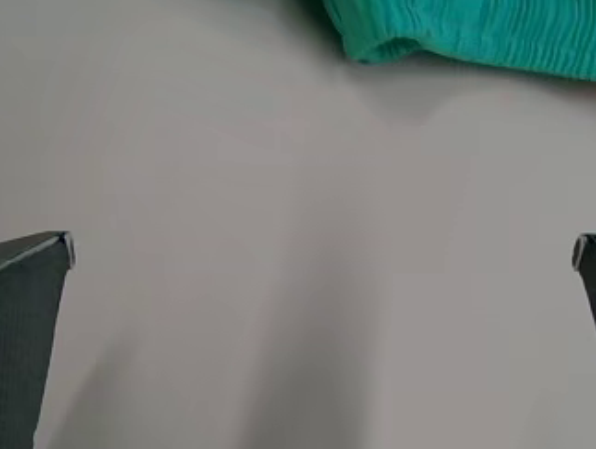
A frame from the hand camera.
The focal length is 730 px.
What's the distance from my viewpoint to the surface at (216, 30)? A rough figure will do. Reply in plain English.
Approximately 19 centimetres.
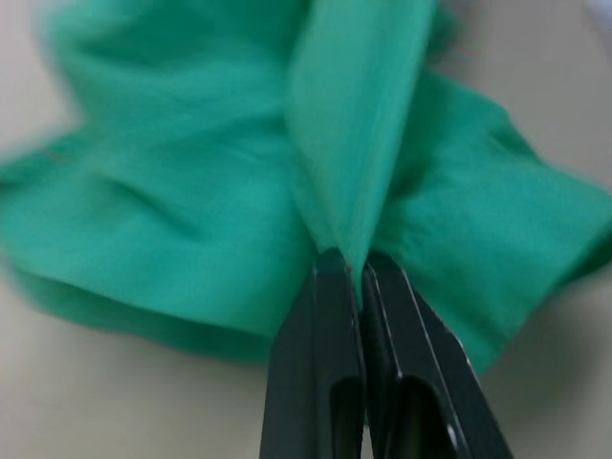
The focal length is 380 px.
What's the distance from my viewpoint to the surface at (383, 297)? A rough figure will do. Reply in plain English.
Approximately 7 centimetres.
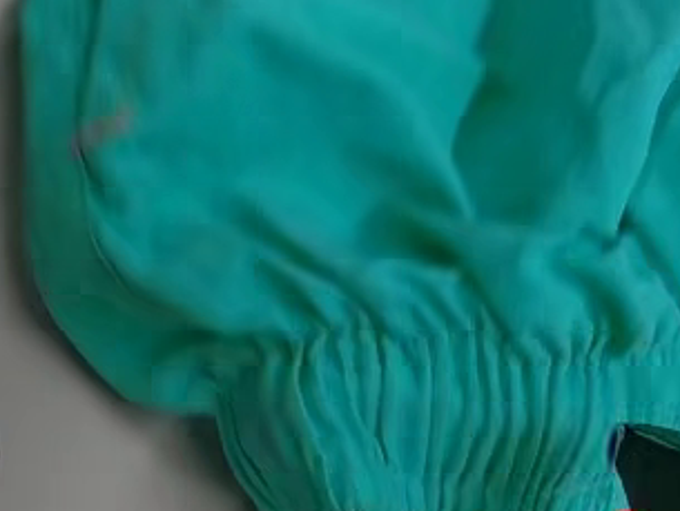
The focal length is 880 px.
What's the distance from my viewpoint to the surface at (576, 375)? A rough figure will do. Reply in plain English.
Approximately 12 centimetres.
